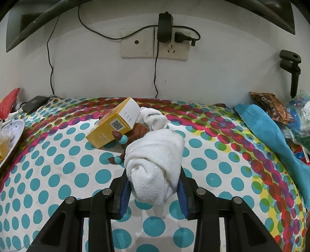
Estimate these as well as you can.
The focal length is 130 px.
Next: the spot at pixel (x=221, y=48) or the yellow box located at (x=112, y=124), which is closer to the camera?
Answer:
the yellow box located at (x=112, y=124)
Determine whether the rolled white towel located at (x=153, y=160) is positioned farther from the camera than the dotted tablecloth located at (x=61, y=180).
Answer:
no
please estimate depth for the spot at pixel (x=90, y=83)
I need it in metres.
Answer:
0.34 metres
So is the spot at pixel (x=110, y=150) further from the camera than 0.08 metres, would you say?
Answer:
yes
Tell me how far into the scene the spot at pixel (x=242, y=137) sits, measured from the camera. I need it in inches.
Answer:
9 inches
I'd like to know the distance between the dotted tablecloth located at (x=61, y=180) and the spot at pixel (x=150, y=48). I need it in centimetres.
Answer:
33 centimetres
